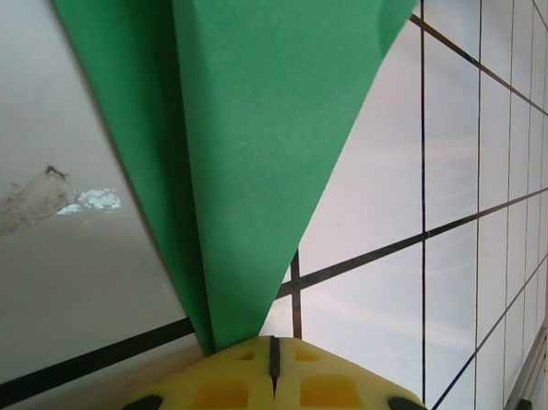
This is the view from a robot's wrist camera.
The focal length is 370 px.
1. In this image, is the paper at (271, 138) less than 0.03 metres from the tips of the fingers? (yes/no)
No.
